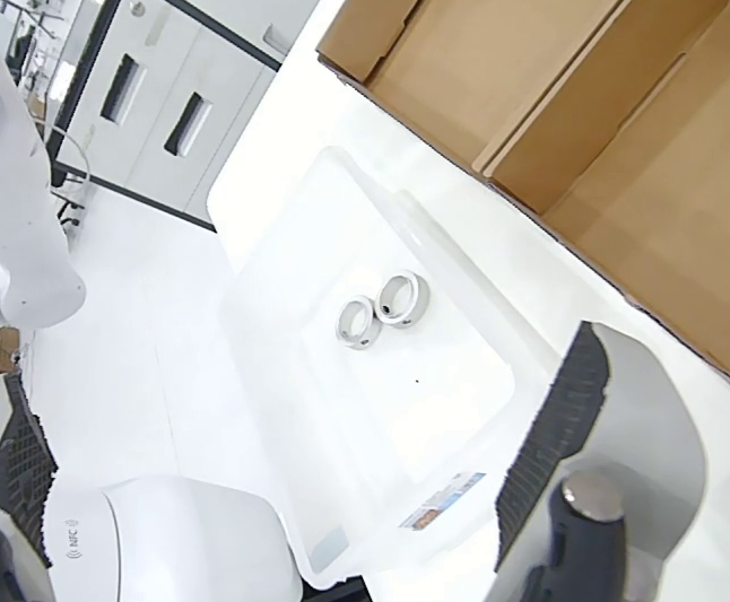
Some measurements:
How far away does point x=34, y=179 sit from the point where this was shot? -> 42.4 cm
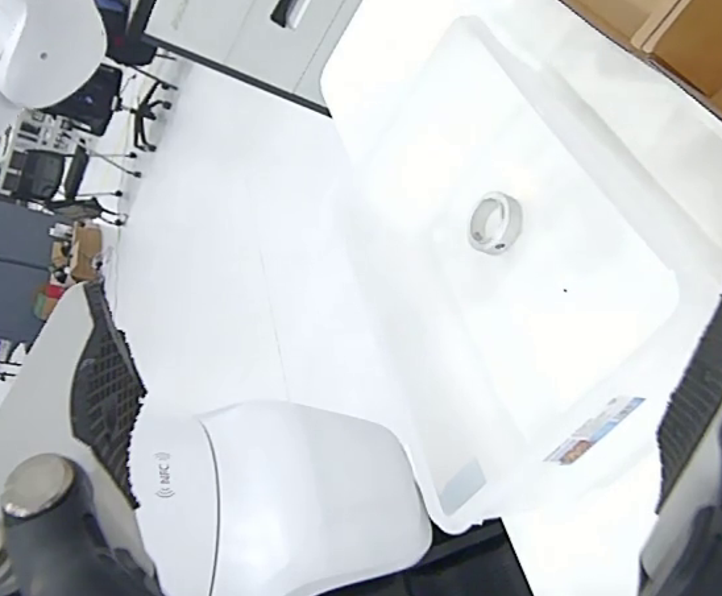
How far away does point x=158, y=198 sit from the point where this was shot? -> 469.7 cm
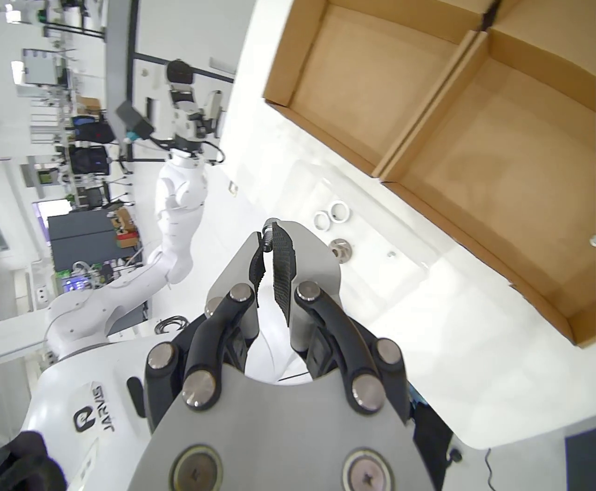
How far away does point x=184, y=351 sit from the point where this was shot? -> 7.4 cm
